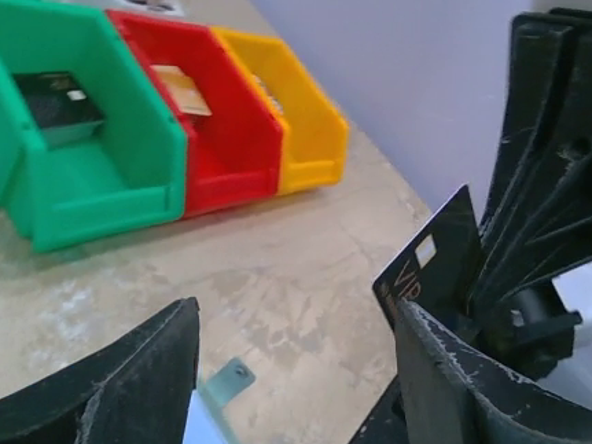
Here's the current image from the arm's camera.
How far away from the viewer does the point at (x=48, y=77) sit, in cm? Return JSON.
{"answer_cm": 43.2}
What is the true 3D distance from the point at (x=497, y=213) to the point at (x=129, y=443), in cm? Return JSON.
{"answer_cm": 17.3}
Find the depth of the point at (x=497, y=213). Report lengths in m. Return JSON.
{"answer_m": 0.219}
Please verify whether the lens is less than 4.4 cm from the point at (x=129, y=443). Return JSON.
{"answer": false}
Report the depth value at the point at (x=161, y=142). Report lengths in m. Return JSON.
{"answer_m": 0.417}
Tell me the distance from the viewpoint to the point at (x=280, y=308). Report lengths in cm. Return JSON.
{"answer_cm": 47.7}
